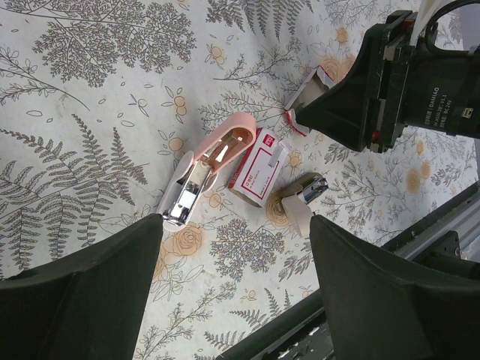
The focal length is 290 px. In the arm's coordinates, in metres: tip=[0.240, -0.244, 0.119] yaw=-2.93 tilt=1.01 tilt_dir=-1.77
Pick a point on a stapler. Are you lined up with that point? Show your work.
Stapler: pixel (196, 174)
Where the gripper would land if lowered straight down: (172, 208)
Gap right in the image ≈ 0.018 m
Gap up in the image ≈ 0.027 m
Image right, in the arm's axes = (cos(yaw), sin(yaw)) = (cos(-2.93), sin(-2.93)) = (-0.978, -0.210)
Image up, in the arm's axes = (-sin(yaw), cos(yaw)) = (0.210, -0.978)
Move = gap right × image right + gap up × image up = 0.018 × (-0.978, -0.210) + 0.027 × (0.210, -0.978) = (-0.012, -0.030) m
Target = tip + move = (0.240, -0.244) + (-0.012, -0.030) = (0.228, -0.274) m
Length of the move = √((-0.012)² + (-0.030)²) = 0.032 m
Lined up (within 0.02 m)? 0.032 ≥ 0.02, so no
